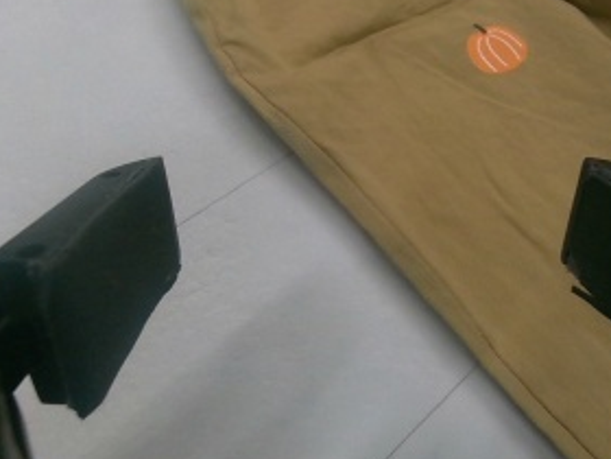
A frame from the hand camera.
1. Taking the surface at column 511, row 237 as the reference, how far behind it is the surface at column 171, row 44 in depth? In m, please. No need to be exact. Number only.
0.04
2. Quick one: depth of the trousers @ column 485, row 151? In m, please. No need to be exact. Number only.
0.17
3. What's the distance from my viewpoint to the pumpkin @ column 496, row 51? In m, please. No need to be exact. Number only.
0.19
4. Report the depth value at the surface at column 201, row 363. In m, please. No need to be exact. Number only.
0.13
5. Could you estimate how far the surface at column 291, row 335 is from the camera? In m, please. No need to be exact. Number only.
0.14
6. How far is it from the pumpkin @ column 496, row 51 over to the trousers @ column 485, row 151? In m, please. No need to be exact. Number only.
0.05
7. From the surface at column 470, row 138, how far is the surface at column 201, row 363? In m, please. No need to be exact. Number only.
0.12
8. is the surface at column 138, row 228 more distant from the lens than the surface at column 470, row 138
Reply YES or NO.
NO
